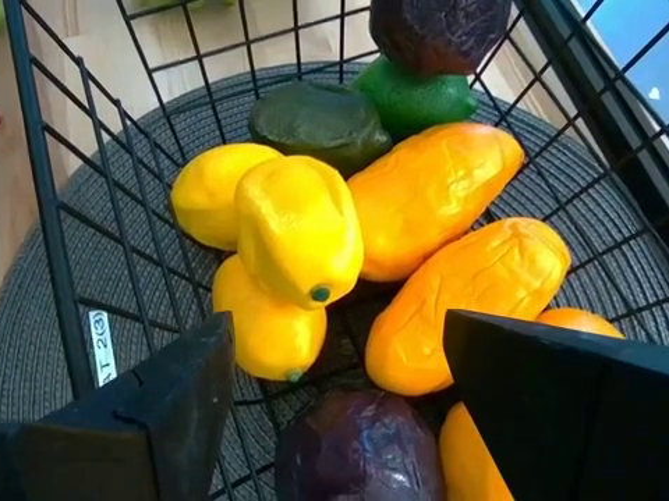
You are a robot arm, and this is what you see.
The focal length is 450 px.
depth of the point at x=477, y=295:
19.0 centimeters
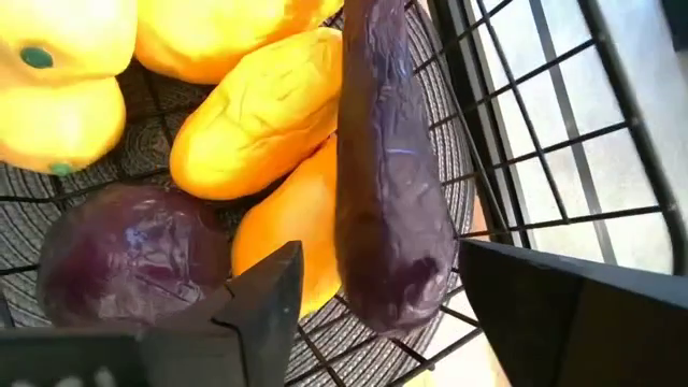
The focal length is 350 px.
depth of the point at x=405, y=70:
12.1 centimeters
